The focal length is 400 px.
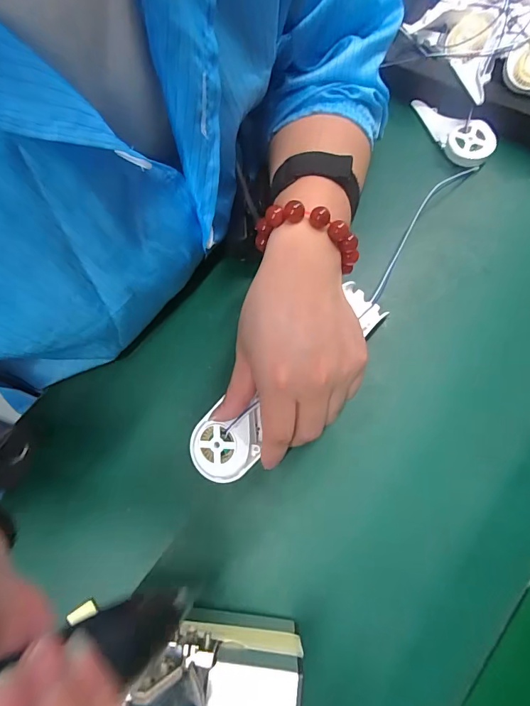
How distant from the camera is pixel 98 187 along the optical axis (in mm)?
219

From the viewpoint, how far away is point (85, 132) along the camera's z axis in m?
0.175

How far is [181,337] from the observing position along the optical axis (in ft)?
1.179

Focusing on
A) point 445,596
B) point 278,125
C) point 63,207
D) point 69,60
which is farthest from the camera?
point 278,125

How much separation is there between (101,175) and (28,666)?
0.216m

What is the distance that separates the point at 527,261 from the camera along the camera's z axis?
1.254ft

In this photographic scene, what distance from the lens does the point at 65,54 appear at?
0.177 meters

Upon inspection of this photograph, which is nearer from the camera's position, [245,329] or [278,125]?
[245,329]

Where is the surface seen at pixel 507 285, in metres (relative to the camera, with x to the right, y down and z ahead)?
(0.227, -0.063, 0.376)

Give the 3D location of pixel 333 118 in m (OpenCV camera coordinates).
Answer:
(0.053, -0.180, 0.308)

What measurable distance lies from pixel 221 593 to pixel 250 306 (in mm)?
208

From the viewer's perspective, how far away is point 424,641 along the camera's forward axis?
0.926 ft

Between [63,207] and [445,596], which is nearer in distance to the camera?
[63,207]

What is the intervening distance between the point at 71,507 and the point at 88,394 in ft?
0.298

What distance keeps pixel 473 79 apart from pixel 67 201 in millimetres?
393

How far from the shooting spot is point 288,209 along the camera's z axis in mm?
267

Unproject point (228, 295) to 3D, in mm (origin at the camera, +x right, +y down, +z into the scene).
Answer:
(-33, -51, 361)

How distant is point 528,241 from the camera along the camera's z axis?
384 millimetres

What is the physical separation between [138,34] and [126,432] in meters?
0.269

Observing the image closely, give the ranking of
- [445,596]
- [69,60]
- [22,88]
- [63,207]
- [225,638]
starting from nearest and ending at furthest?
[22,88] → [69,60] → [63,207] → [225,638] → [445,596]

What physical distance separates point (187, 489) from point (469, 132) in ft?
1.346

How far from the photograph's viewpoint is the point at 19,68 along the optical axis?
15.2cm

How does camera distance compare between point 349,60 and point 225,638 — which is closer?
point 225,638
